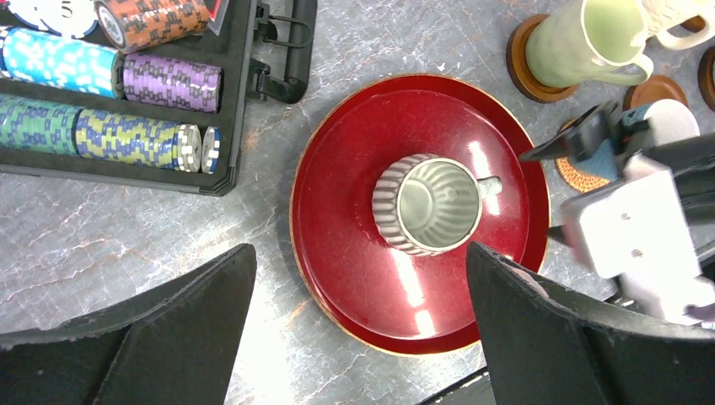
Work out how far pixel column 674, row 158 is from the camera's viewpoint.
0.220 m

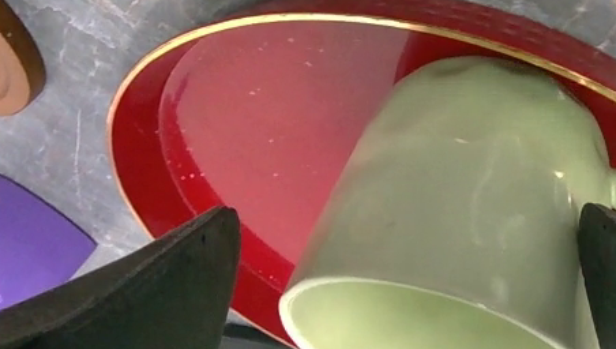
Work out how far pixel column 296, row 26 is from the camera's viewpoint.
0.207 m

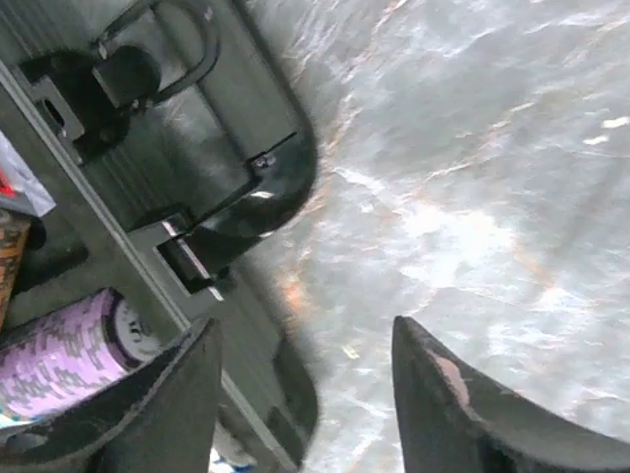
Work out how far pixel column 411, row 164 is from the camera's viewpoint.
0.199 m

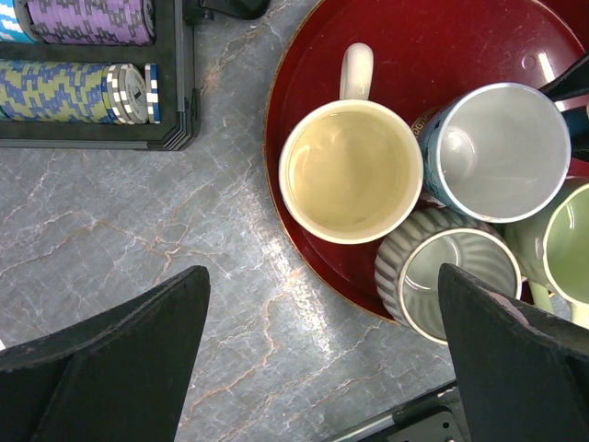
Work out how far pixel column 473, row 149 is from the camera's viewpoint.
0.306 m

